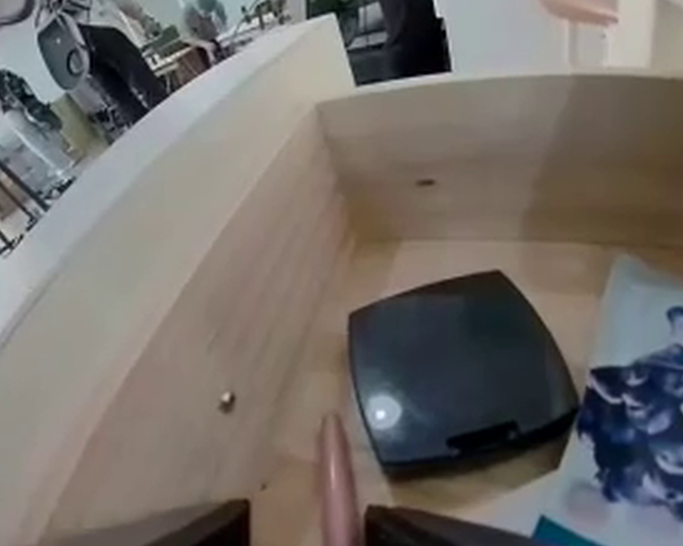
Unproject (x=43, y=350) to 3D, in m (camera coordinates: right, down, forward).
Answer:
(-0.058, 0.013, 0.059)

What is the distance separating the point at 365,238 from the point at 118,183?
0.423ft

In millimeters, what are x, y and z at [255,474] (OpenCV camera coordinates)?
(-29, 68, 112)

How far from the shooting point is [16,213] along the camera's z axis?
2.500m

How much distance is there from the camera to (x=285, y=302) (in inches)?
5.25

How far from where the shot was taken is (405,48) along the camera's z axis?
1.304 metres

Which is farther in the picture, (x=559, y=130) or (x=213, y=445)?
(x=559, y=130)

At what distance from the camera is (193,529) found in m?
0.068

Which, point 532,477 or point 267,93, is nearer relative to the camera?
point 532,477

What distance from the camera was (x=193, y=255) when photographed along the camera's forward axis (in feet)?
0.315

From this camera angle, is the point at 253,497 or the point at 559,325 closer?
the point at 253,497

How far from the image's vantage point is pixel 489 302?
13.1 cm

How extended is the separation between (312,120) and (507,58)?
2.443 feet

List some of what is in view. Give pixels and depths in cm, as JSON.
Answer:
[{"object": "open wooden drawer", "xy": [582, 168], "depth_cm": 13.7}, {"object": "black compact", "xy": [462, 372], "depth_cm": 11.5}]

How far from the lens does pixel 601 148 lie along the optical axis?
0.423 ft

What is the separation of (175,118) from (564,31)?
79.1 centimetres

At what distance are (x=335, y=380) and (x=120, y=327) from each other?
0.287ft

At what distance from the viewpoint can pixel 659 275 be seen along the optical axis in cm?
13.2
